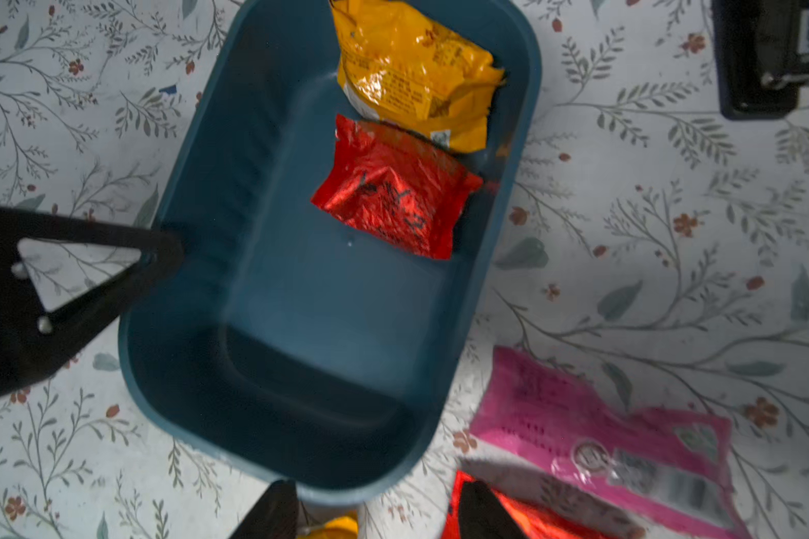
If each half of the frame held a separate inventory, which half's inventory, left or right, would contain the pink tea bag at 648,458?
a) left
b) right
b) right
The pink tea bag at 648,458 lands on which side, left or right, if the image is flipped top-to-bottom?
a) right
b) left
a) right
